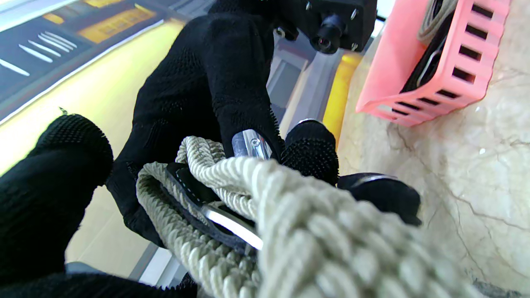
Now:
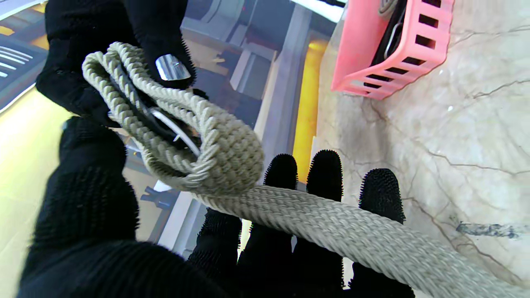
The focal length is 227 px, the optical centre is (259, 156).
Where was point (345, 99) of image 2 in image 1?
[371, 119]
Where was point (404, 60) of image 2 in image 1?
[438, 92]
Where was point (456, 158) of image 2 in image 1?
[481, 207]
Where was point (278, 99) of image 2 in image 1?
[303, 110]
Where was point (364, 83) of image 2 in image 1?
[392, 109]
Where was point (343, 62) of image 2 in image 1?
[372, 84]
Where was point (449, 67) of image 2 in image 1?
[487, 105]
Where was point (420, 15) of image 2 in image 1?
[462, 46]
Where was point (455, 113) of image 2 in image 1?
[487, 157]
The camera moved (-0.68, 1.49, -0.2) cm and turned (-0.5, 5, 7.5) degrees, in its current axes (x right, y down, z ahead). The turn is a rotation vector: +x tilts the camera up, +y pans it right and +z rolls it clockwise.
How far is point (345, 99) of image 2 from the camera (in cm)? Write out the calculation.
Same point in image 1: (371, 119)
Lens distortion: small
With the camera's turn undone = (371, 119) rotated by (0.5, -5, -7.5) degrees = (342, 106)
Parallax in y = 106 - 99 = 7 px, too small to triangulate
Depth by eye ≈ 48.7 cm
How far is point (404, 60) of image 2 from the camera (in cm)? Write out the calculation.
Same point in image 1: (438, 92)
Lens distortion: small
With the camera's turn undone = (438, 92) rotated by (0.5, -5, -7.5) degrees = (399, 73)
Parallax in y = 73 - 60 = 13 px
Pixels from centre = 73 - 156 = -83 px
Depth = (focal length * move down - pixels from centre * move ahead) / parallax = (227 * 1.49 - (-83) * (-0.2)) / 13 = (338.23 - 16.6) / 13 = 321.63 / 13 = 24.7 cm
